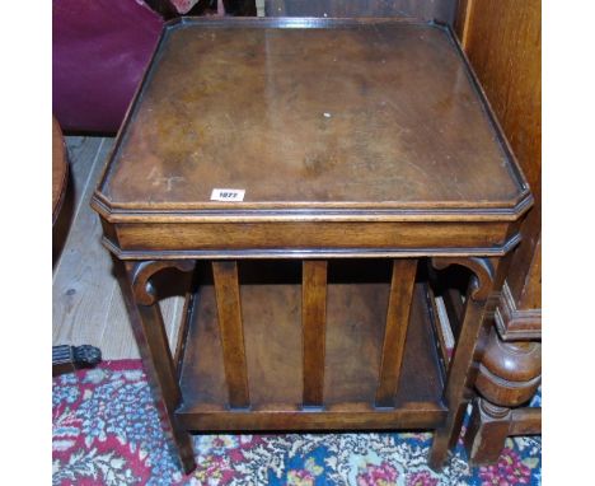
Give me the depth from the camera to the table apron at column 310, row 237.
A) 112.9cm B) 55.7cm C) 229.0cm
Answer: A) 112.9cm
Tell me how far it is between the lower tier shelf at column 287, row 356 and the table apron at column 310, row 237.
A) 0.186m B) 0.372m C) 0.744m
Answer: B) 0.372m
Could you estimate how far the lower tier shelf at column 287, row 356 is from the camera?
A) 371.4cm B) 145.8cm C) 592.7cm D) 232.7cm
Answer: B) 145.8cm
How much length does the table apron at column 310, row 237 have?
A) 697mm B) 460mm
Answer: B) 460mm
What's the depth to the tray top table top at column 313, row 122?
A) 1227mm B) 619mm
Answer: A) 1227mm
